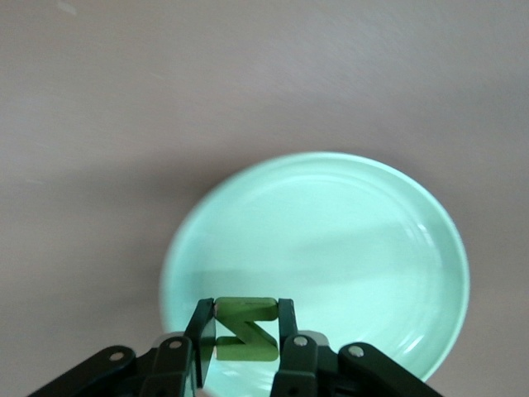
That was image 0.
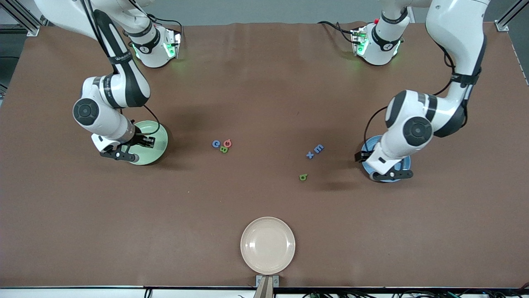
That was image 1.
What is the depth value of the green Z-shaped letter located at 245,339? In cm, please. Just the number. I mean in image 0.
14.6

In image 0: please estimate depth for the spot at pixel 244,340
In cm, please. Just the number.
14.6

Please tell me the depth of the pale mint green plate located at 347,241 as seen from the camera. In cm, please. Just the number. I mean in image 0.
22.0

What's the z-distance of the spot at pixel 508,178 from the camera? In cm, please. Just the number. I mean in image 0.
21.6

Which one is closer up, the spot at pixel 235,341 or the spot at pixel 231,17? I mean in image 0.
spot at pixel 235,341

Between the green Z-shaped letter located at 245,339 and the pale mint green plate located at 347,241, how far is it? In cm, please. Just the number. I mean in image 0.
10.5

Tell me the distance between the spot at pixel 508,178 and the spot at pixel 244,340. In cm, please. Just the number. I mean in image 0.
20.4

